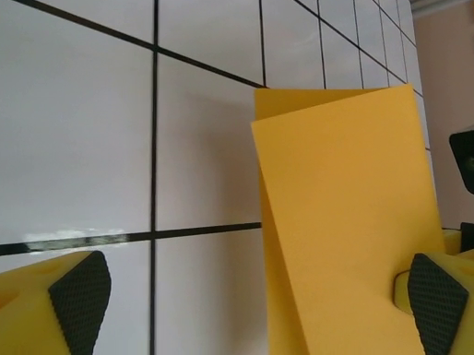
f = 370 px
Prompt: Tell me if the sheet at <348, 207> is further right than the fingers.
Response: Yes.

Prompt: if the hand moves 4.4cm straight ahead, does it still fall short of the sheet at <348, 207>
Response: Yes.

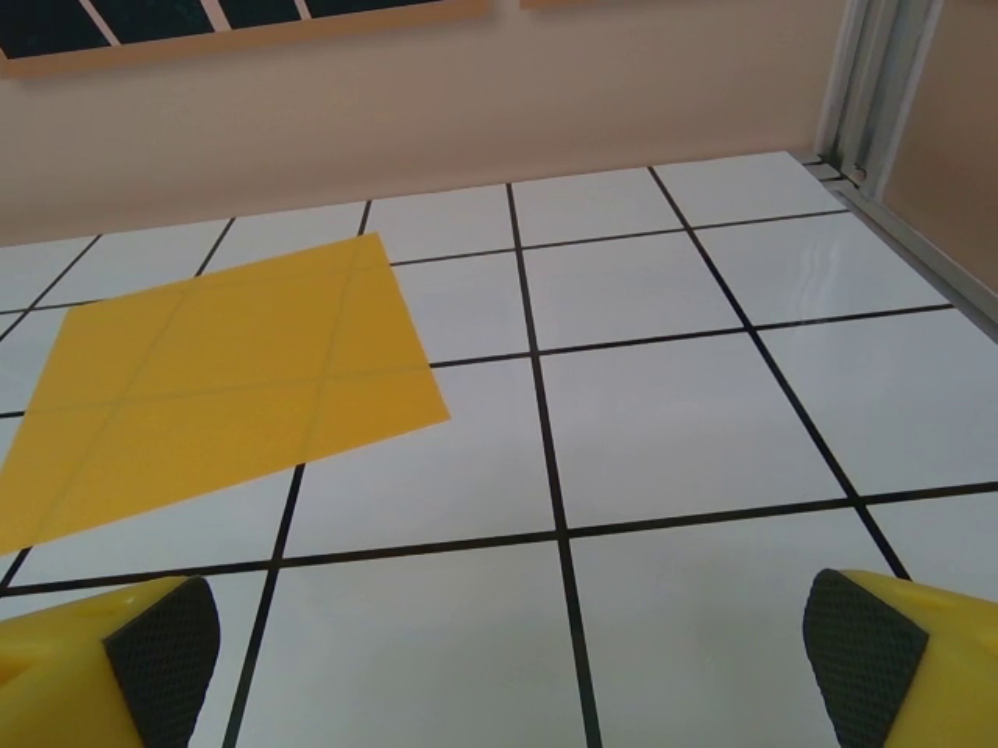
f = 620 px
Prompt: Tell me if the sheet at <220, 382> is further right than the fingers.
Response: No.

Prompt: if the hand moves 30cm straight ahead, does it still fall short of the sheet at <220, 382>
Response: No.

